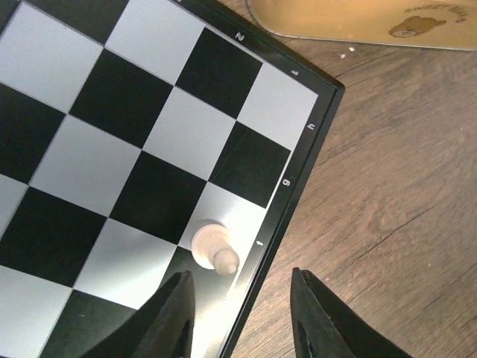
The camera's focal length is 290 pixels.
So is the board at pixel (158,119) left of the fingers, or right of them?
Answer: Left, no doubt.
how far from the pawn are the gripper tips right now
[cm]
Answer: It measures 2.5 centimetres.
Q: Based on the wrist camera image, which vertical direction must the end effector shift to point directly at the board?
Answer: Shift up.
